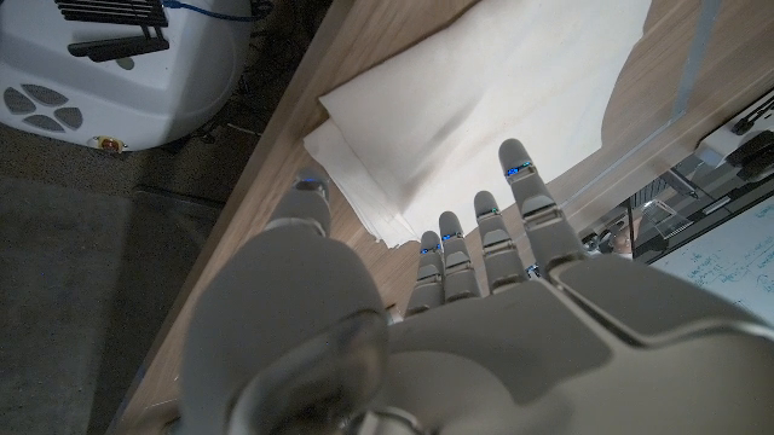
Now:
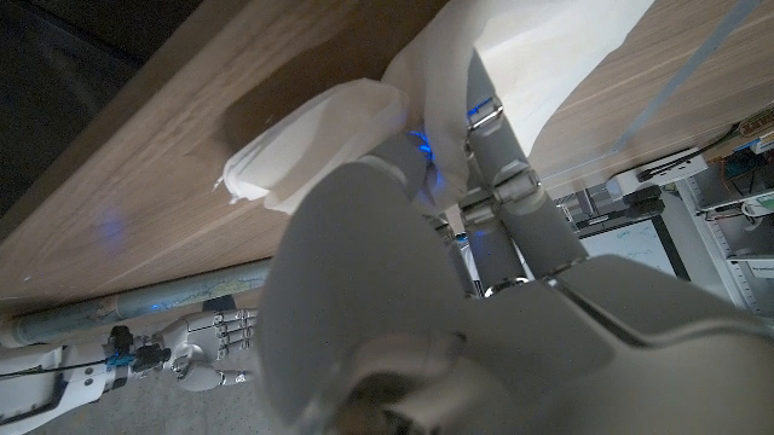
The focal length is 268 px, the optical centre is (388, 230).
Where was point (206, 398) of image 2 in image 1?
out of view
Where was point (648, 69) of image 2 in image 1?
[664, 16]
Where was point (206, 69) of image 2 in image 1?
[282, 153]
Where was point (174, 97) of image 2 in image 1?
[265, 182]
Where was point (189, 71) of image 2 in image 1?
[272, 159]
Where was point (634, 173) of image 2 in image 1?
[726, 129]
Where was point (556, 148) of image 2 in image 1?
[604, 129]
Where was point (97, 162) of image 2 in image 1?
[221, 251]
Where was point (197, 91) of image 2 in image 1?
[278, 172]
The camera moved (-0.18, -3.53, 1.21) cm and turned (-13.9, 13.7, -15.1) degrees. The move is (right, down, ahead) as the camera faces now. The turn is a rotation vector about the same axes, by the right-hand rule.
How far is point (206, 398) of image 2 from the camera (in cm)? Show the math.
Same point in image 1: out of view, so can't triangulate
Depth by eye ≈ 93.8 cm
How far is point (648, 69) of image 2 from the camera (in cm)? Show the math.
Same point in image 1: (664, 16)
Lens distortion: small, but non-square pixels can throw off triangulation
Depth by eye ≈ 21.9 cm
